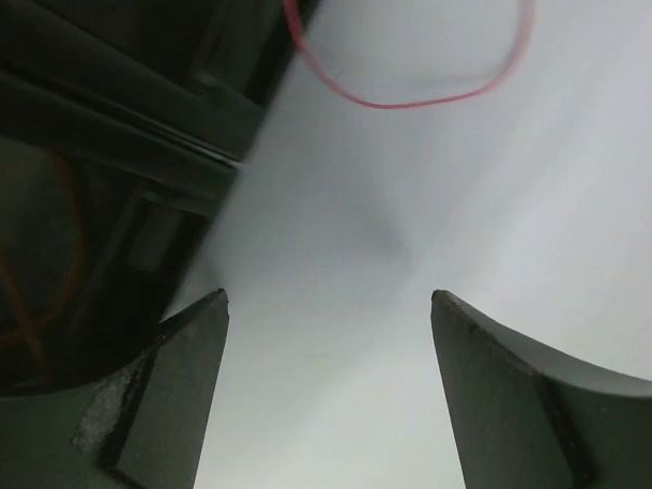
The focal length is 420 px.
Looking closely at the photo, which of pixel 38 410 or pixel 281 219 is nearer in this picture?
pixel 38 410

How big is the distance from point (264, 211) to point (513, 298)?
4.44 inches

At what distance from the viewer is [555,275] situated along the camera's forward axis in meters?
0.181

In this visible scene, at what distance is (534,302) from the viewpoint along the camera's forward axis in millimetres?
182

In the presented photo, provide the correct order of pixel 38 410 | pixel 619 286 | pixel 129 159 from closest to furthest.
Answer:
pixel 38 410
pixel 129 159
pixel 619 286

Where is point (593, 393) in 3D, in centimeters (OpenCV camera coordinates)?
(4.0, 2.2, 6.0)

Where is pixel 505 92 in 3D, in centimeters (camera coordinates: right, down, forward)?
(6.8, -5.7, 15.6)

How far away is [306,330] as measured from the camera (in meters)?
0.165

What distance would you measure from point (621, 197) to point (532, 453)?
14.9 centimetres

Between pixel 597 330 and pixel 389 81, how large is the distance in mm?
151

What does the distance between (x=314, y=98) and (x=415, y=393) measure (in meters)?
0.129

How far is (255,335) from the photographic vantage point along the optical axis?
0.529 feet

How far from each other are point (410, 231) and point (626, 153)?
0.099 meters

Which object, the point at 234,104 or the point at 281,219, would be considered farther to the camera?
the point at 281,219

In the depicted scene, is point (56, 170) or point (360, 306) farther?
point (360, 306)

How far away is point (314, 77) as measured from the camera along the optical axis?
0.468 feet

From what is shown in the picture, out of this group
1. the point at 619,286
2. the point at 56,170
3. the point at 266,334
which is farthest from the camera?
the point at 619,286

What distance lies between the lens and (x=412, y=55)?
0.147 m

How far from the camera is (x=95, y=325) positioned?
4.84 inches

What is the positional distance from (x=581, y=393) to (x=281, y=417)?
5.28 inches

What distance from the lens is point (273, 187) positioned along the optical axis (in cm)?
14.9

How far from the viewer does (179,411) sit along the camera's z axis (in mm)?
104

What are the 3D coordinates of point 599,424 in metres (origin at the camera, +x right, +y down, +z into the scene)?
(0.038, 0.025, 0.056)
